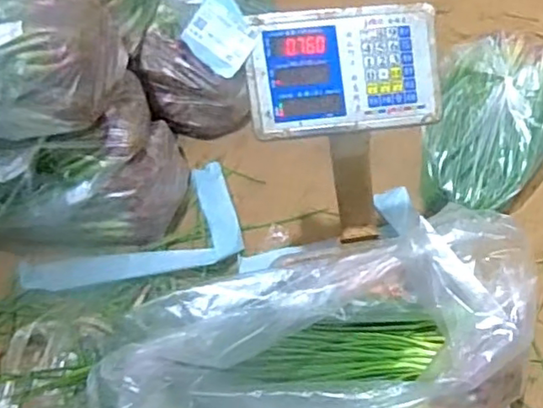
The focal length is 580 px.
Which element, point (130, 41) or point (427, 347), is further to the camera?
point (130, 41)

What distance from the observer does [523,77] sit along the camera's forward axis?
1.149 meters

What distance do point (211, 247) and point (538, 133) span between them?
0.677 meters

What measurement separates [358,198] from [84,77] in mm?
502

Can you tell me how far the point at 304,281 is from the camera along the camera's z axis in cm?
71.4

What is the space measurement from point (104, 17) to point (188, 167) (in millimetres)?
352

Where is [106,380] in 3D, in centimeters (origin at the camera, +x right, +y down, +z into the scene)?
(-14.3, 16.2, 57.9)

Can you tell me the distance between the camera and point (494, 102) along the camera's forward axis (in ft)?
3.705

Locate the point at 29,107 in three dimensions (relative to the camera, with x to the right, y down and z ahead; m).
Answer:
(-0.369, -0.152, 1.064)

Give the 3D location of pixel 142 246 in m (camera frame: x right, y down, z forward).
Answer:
(-0.237, 0.086, 1.239)

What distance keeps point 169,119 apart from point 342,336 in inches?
29.64

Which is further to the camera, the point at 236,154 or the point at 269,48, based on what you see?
the point at 236,154

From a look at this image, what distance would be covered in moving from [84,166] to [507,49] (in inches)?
33.72

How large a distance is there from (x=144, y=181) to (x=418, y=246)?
2.250 ft

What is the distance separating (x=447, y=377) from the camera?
1.739ft

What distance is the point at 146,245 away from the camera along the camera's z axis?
123.8 cm

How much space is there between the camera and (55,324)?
1139 millimetres

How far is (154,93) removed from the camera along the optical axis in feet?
4.331

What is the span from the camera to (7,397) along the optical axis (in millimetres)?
1090

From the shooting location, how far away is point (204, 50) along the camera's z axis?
728 mm
